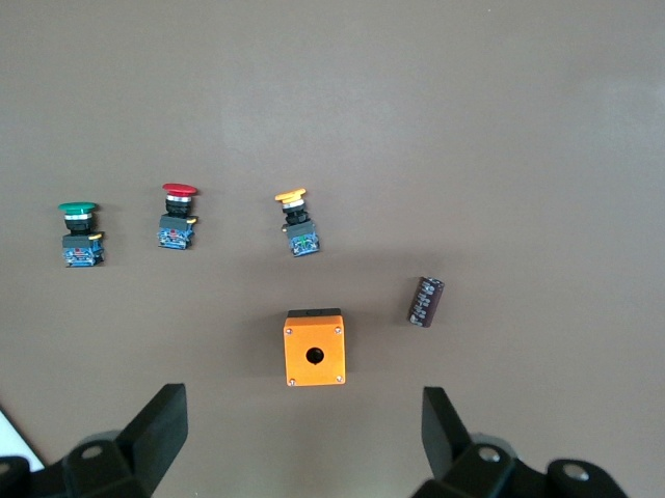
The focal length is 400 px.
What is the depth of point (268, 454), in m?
0.582
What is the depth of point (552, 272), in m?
0.546
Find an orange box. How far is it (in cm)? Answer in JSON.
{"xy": [313, 331], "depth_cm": 48.5}
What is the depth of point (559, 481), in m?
0.093
